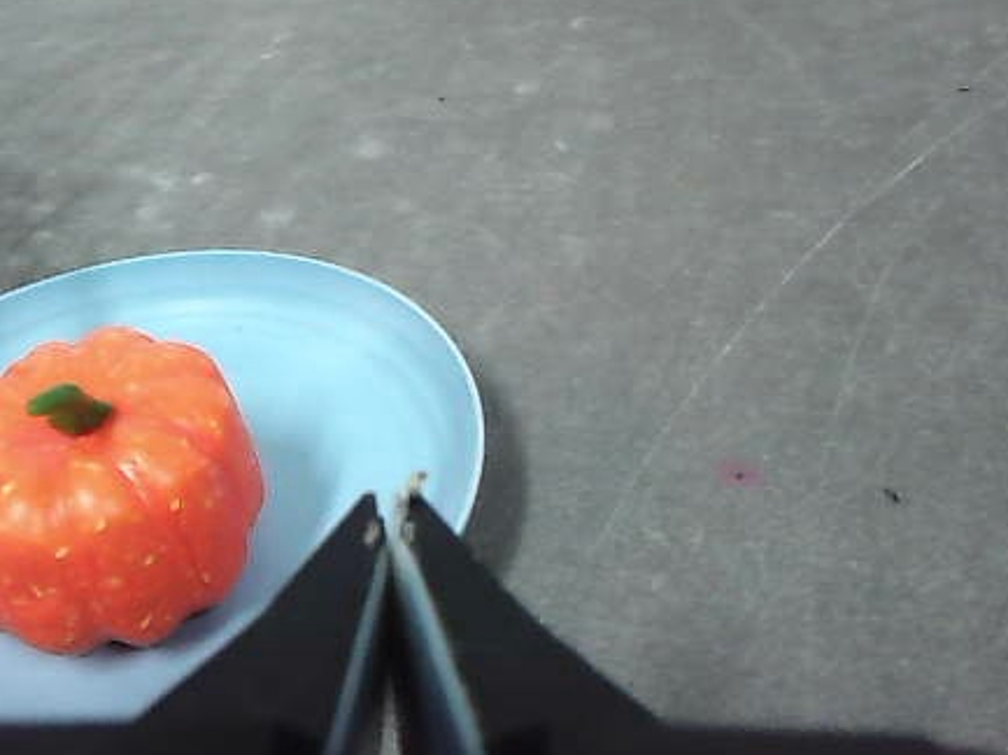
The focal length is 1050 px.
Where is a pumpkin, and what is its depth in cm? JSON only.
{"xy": [89, 483], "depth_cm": 22.6}
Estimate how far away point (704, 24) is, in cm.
53.5
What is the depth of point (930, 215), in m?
0.369
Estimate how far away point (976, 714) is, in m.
0.220
